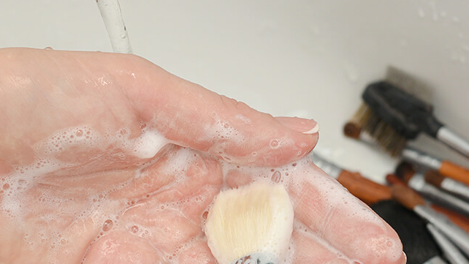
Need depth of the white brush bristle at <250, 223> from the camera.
About 31.0 cm.

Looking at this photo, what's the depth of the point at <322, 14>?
Approximately 46.4 cm.

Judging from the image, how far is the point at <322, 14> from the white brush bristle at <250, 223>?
The distance is about 18.5 cm.

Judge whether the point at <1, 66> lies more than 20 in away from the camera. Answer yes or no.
no

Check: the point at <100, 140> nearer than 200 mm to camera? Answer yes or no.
no

